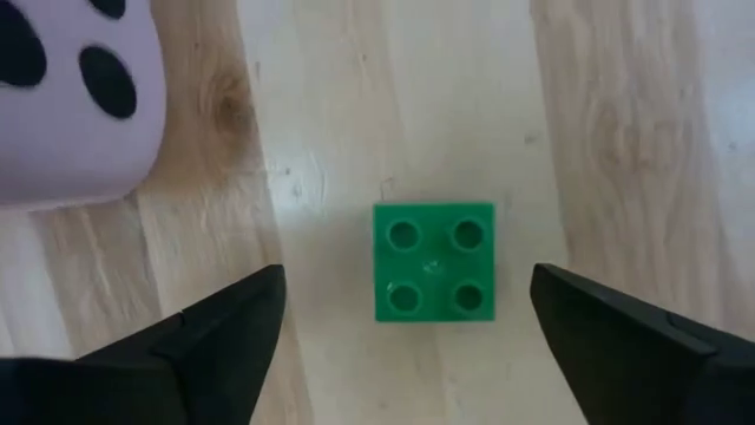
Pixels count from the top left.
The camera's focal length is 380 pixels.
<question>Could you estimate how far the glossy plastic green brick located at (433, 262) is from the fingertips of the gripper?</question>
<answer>The straight-line distance between the gripper tips and the glossy plastic green brick located at (433, 262) is 1.5 cm.</answer>
